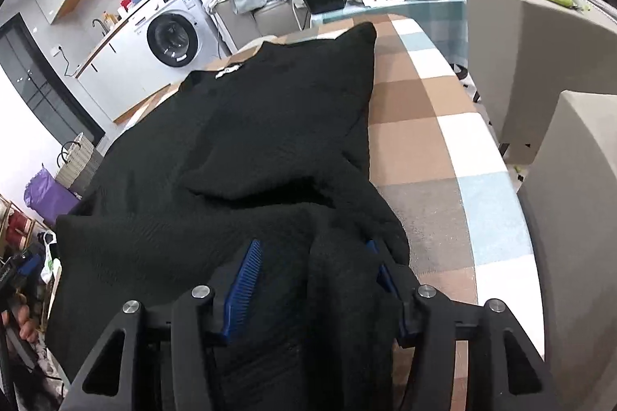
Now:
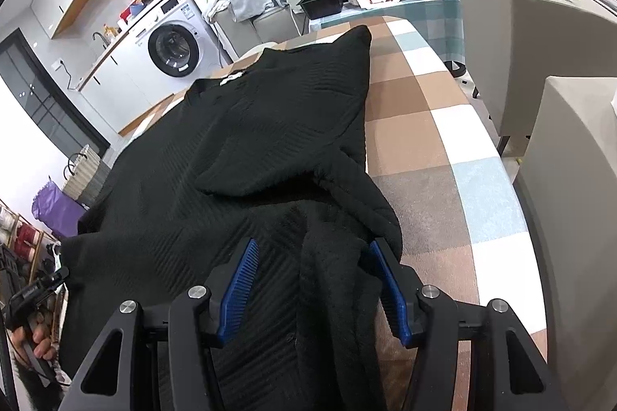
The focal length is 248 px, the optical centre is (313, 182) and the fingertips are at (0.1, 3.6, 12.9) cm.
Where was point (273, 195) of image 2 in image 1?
[270, 198]
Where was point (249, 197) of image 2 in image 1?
[242, 198]
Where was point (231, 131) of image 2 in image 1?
[226, 127]
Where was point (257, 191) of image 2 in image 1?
[251, 193]
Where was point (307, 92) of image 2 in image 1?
[305, 89]
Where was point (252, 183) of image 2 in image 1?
[246, 184]
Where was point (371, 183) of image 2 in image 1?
[375, 192]
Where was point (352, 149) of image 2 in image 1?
[354, 155]
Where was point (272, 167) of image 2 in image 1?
[268, 169]
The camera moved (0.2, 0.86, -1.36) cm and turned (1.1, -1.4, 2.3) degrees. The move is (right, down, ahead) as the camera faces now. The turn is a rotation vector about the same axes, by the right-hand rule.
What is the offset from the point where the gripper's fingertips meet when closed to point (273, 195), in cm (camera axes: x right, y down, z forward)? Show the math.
In image 1: (270, 198)
Lens distortion: small
With the camera's turn undone = (270, 198) rotated by (-1.1, 1.4, -2.3) degrees = (277, 204)
Disparity in y = 204 - 195 = 9 px, too small to triangulate
Depth ≈ 19.4 cm
Right of the camera = (x - centre x) · depth / focal length = (273 - 313) · 19.4 / 248 = -3.1 cm
Down from the camera = (y - centre y) · depth / focal length = (195 - 182) · 19.4 / 248 = 1.0 cm
Offset = (right, down, depth) - fingertips = (-3.1, 1.0, 19.4) - (0.1, 3.6, 12.9) = (-3.2, -2.6, 6.5) cm
If I closed now, would that point be between the fingertips? no
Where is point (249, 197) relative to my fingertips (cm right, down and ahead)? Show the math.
In image 1: (242, 198)
Lens distortion: too large to triangulate
Depth ≈ 20.3 cm
Right of the camera ≈ -5.4 cm
Down from the camera ≈ 1.3 cm
Offset = (right, down, depth) - fingertips = (-5.4, 1.3, 20.3) - (0.1, 3.6, 12.9) = (-5.5, -2.3, 7.4) cm
If I closed now, would that point be between the fingertips? no
